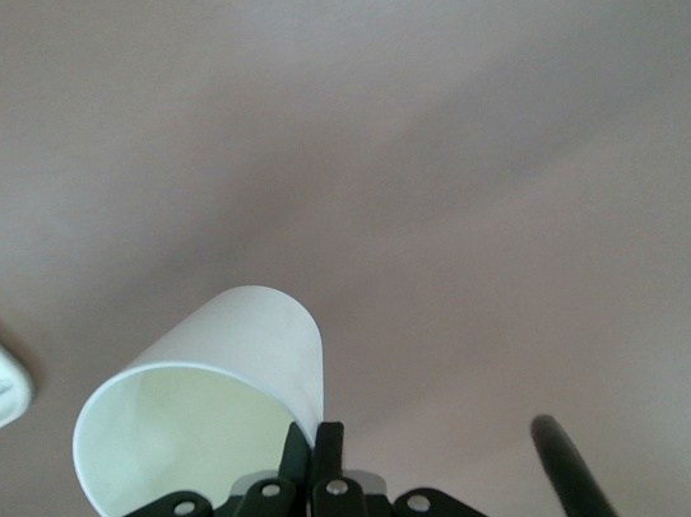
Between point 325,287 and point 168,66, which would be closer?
point 168,66

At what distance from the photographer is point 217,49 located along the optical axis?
0.946ft

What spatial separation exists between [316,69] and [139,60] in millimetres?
103

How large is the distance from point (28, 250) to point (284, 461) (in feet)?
0.936

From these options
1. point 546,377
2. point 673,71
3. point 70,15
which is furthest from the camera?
point 546,377

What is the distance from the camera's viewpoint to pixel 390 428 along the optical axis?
0.397m

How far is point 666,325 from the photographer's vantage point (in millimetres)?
371

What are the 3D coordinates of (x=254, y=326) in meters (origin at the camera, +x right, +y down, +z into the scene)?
(-0.031, 0.023, 0.166)

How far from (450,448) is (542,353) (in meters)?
0.112

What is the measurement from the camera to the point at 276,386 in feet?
0.455

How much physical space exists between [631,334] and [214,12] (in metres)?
0.365

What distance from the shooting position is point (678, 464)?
0.425m

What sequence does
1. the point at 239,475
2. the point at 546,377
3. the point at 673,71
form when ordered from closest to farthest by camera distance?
the point at 239,475, the point at 673,71, the point at 546,377

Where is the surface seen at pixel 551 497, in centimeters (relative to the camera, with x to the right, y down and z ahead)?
(18.4, 21.4, 43.3)

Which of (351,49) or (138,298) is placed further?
(138,298)

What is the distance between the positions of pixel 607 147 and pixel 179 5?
0.903ft

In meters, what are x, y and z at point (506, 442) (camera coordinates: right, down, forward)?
(0.135, 0.155, 0.408)

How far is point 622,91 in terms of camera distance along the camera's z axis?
0.305 metres

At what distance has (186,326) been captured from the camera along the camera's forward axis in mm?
168

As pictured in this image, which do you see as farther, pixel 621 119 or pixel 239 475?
pixel 621 119

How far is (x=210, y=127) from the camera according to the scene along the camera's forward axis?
305 mm

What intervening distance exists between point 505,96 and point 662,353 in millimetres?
242

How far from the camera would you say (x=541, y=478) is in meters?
0.424
